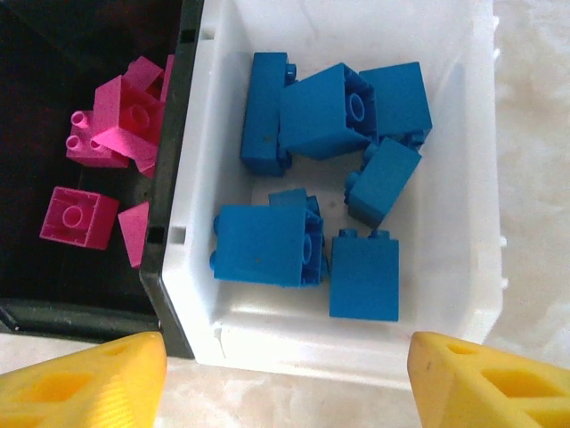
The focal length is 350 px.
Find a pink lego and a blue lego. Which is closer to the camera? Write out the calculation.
Pink lego: pixel (80, 218), depth ≈ 20.6 cm
Blue lego: pixel (327, 115), depth ≈ 15.8 cm
Compare the depths: 15.8 < 20.6
Answer: blue lego
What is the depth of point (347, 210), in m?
0.204
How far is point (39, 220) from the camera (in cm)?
20.5
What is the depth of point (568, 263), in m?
0.184
